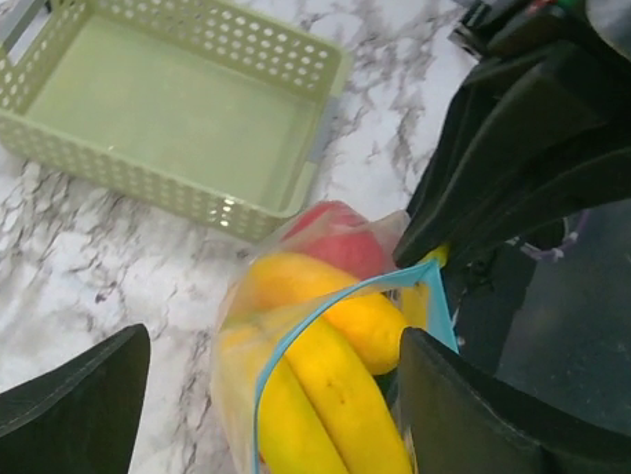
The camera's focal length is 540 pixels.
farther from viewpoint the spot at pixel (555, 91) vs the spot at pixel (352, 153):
The spot at pixel (352, 153).
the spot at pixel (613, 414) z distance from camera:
555 millimeters.
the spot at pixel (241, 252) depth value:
526 millimeters.
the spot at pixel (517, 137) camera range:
164 millimeters.
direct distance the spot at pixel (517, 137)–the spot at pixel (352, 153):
451 millimeters.
